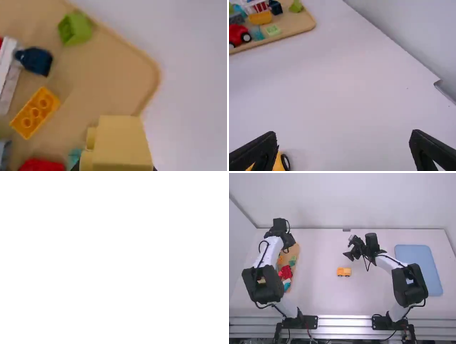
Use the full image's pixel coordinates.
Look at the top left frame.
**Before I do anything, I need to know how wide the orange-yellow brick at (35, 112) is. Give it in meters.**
Close to 0.03 m.

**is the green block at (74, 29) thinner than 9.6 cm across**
yes

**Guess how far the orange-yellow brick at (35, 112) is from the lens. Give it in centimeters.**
Roughly 24 cm from the viewpoint.

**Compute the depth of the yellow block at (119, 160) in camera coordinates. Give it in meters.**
It's roughly 0.06 m from the lens.

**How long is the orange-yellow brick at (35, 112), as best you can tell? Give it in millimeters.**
I make the orange-yellow brick at (35, 112) about 67 mm.

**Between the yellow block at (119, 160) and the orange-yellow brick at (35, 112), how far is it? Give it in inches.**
About 8 in, straight-line.

